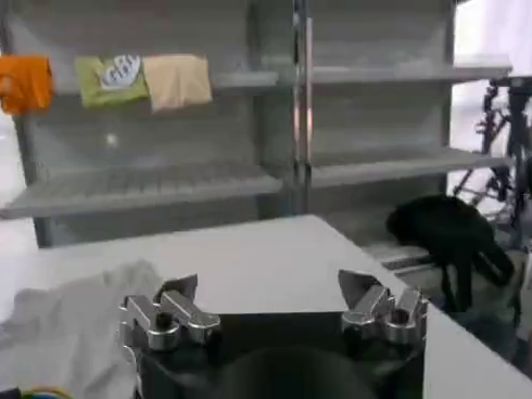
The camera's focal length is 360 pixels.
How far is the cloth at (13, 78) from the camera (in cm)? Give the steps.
Real size ~ 15.7 cm
Edge pixels: (13, 55), (13, 114)
Size in pixels = 114 - 55 = 59 px
Depth = focal length * real size / size in pixels = 360 * 15.7 / 59 = 95.8 cm
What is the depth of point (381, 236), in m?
1.646
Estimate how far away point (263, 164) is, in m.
1.545
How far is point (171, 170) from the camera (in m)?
1.415
